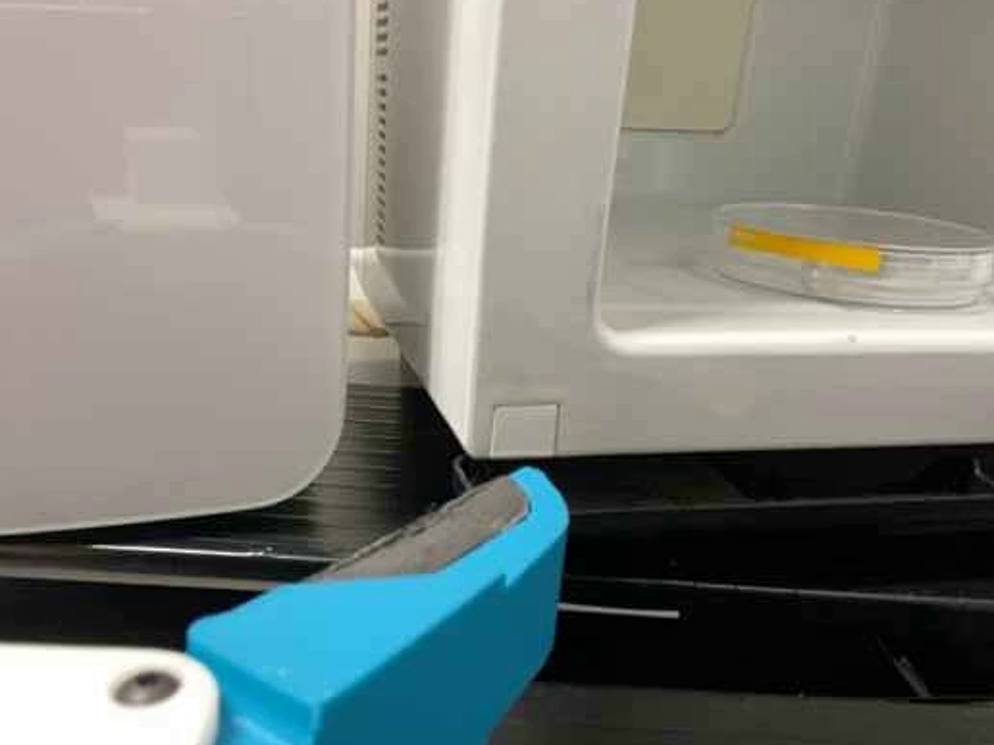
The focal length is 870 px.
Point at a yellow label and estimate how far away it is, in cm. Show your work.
Pixel: (752, 239)
Edges: (733, 237), (883, 262)
Size in pixels = sqrt((883 - 733)**2 + (262 - 237)**2) = 152 px
Physical size ~ 5.0 cm
Depth = focal length * physical size / size in pixels = 870 * 5.0 / 152 = 28.6 cm
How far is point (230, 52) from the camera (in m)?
0.217
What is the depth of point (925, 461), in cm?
26.9
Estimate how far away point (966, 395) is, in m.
0.243
